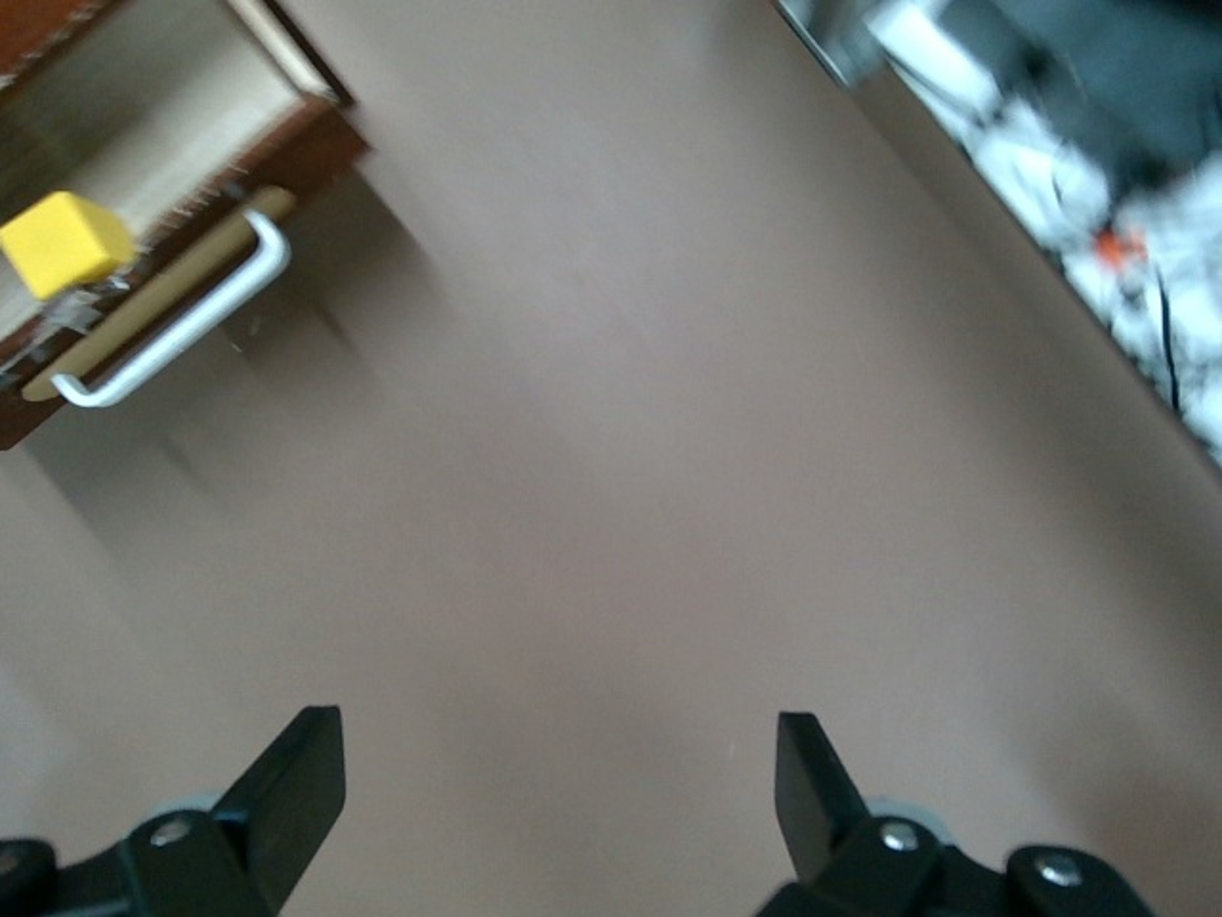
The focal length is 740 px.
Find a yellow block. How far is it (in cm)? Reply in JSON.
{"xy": [65, 243], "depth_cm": 41.6}
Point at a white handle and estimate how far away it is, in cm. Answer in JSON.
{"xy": [264, 266], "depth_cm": 45.2}
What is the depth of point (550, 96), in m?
0.598
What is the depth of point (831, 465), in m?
0.587
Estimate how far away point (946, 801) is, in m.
0.583
